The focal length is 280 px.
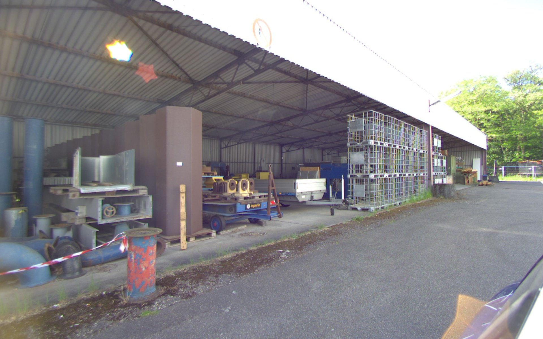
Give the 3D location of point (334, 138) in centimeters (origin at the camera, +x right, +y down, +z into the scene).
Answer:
(677, -272, 2836)

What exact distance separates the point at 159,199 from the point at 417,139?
13.1m

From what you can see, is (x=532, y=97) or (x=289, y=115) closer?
(x=289, y=115)

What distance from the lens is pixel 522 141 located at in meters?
50.2

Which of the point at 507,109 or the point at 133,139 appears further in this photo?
the point at 507,109

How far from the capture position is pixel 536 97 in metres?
42.6

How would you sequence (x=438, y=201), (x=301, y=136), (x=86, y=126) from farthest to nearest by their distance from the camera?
1. (x=301, y=136)
2. (x=86, y=126)
3. (x=438, y=201)

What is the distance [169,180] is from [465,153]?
41420 mm

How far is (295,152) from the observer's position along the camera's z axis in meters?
29.9

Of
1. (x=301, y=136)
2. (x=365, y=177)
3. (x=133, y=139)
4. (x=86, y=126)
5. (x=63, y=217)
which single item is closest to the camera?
(x=63, y=217)

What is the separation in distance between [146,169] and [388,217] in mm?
7118

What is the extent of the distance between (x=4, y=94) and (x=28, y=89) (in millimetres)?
1247

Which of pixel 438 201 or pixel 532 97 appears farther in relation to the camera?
pixel 532 97

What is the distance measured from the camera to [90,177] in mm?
6572

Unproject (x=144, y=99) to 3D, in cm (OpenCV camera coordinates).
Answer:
(-554, -291, 1265)

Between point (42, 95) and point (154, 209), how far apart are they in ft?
31.1

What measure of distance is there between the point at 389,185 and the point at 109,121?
1504cm

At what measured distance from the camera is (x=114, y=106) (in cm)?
1368

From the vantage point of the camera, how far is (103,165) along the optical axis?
6.21 meters

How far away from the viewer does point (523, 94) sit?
4406 cm

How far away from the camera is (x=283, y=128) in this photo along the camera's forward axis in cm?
2185

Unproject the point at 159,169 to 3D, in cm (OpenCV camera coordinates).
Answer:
(-224, 7, 579)

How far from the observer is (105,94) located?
12.1 metres
